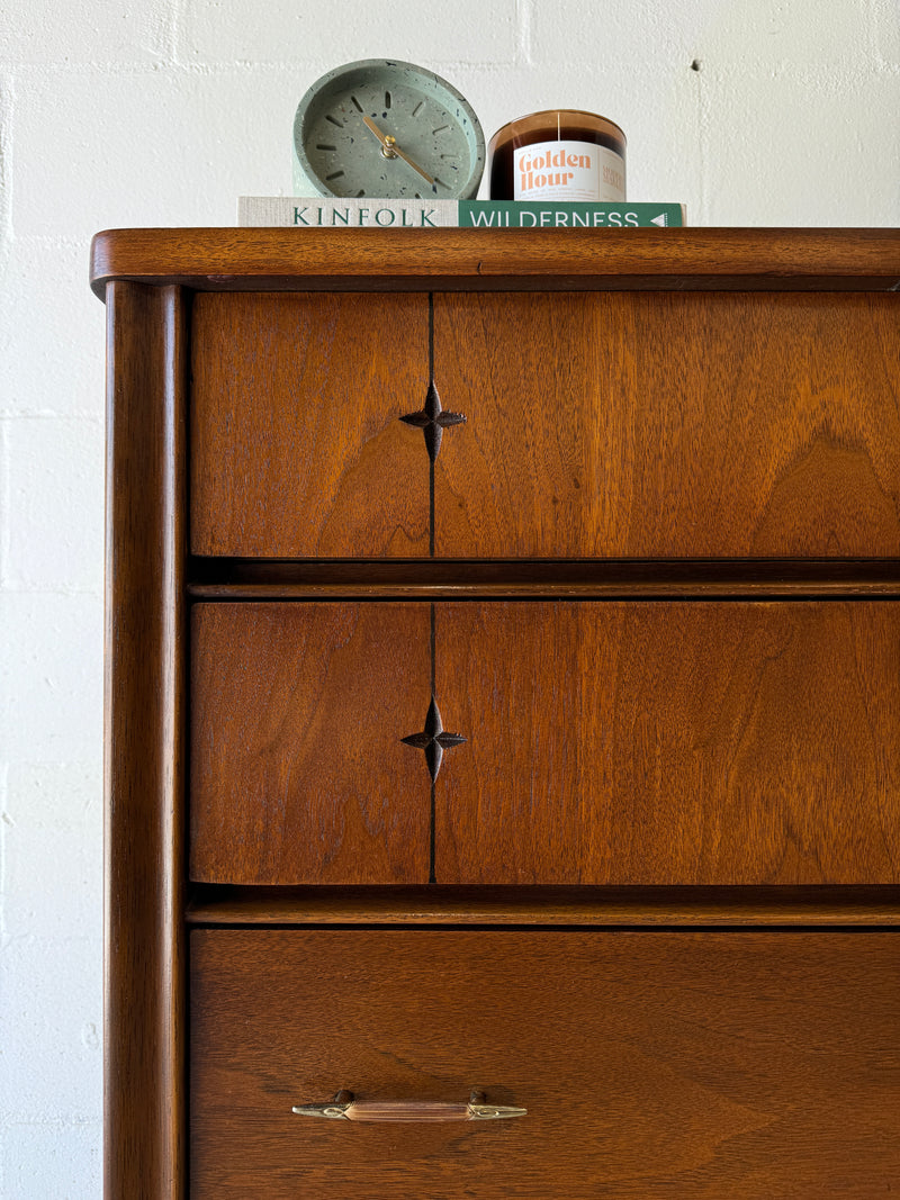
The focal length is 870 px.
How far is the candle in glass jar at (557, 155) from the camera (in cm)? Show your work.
Edge pixels: (488, 155), (626, 155)
Actual size ~ 10.4 cm
Size in the image = 626 - 488 = 138 px
Distance from the camera = focal length * actual size / size in the image = 870 * 10.4 / 138 = 65.6 cm
